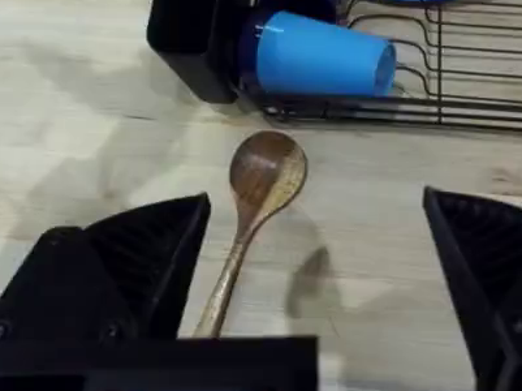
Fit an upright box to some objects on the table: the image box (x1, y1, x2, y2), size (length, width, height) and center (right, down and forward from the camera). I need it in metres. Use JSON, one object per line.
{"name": "wooden spoon", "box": [194, 132, 307, 338], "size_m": [0.191, 0.067, 0.020], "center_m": [-0.021, 0.030, 0.446]}

